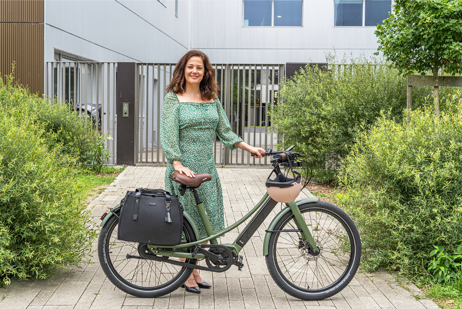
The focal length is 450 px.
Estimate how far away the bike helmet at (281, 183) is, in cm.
323.8
